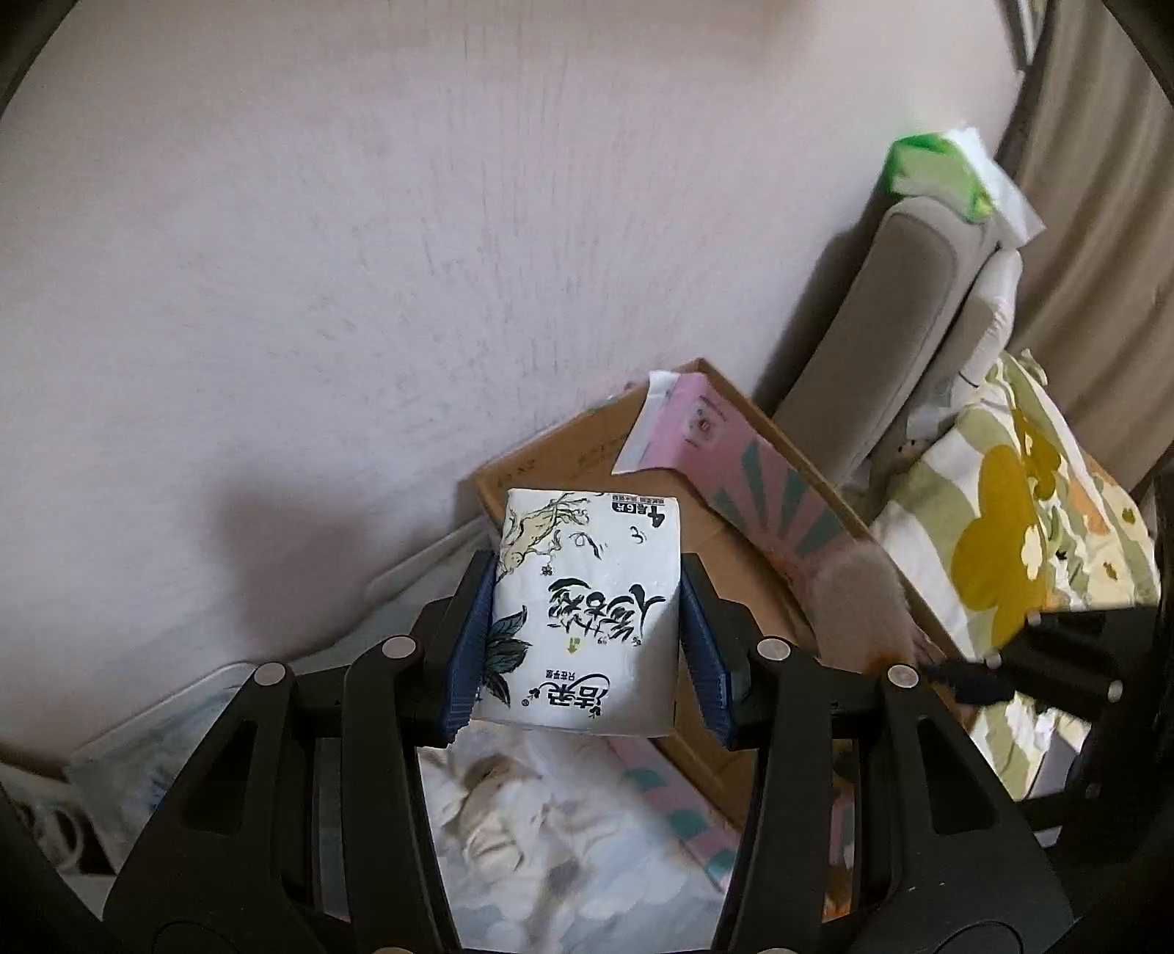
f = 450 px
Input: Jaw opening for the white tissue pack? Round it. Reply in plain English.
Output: Maybe 4 centimeters.
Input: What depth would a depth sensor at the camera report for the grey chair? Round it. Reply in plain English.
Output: Approximately 32 centimeters.
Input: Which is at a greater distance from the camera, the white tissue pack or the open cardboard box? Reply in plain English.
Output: The farther one is the open cardboard box.
